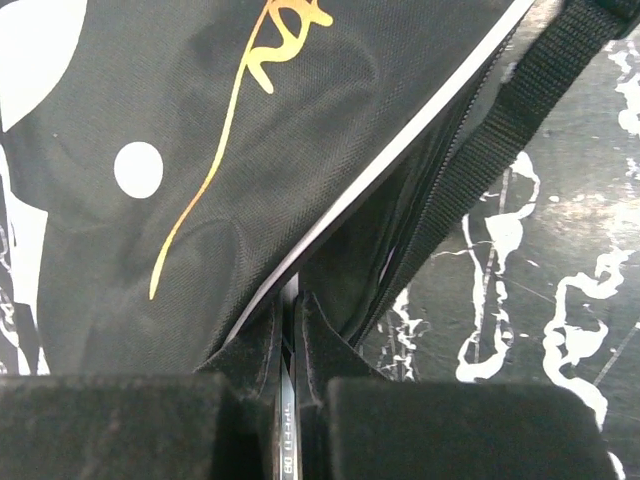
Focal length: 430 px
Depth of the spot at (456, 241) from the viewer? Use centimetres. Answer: 19.8 centimetres
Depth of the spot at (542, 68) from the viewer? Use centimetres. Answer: 16.3 centimetres
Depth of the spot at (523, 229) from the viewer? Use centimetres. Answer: 18.7 centimetres
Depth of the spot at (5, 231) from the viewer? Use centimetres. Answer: 29.2 centimetres
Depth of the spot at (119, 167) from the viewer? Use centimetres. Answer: 19.4 centimetres
